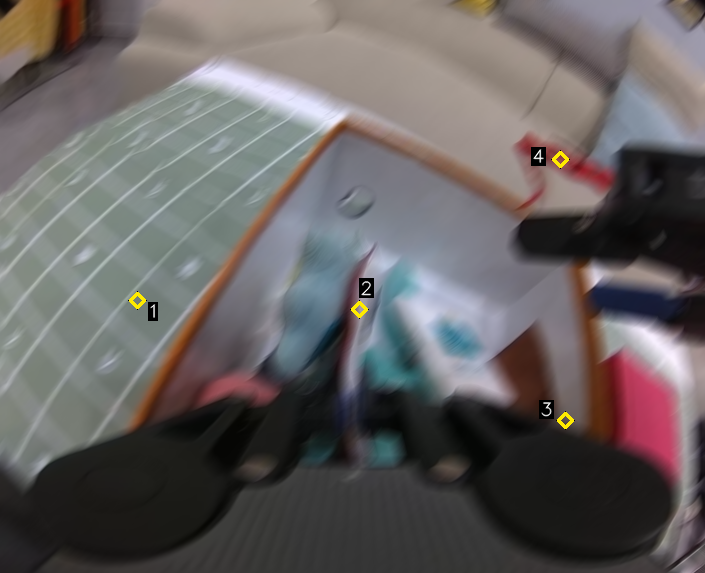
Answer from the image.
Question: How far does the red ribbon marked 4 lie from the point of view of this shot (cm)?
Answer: 59.7 cm.

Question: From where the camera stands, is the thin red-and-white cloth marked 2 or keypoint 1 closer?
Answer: The thin red-and-white cloth marked 2.

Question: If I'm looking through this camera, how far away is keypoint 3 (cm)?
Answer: 16.7 cm.

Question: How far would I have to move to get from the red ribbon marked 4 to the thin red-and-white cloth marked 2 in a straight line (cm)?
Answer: 74.3 cm.

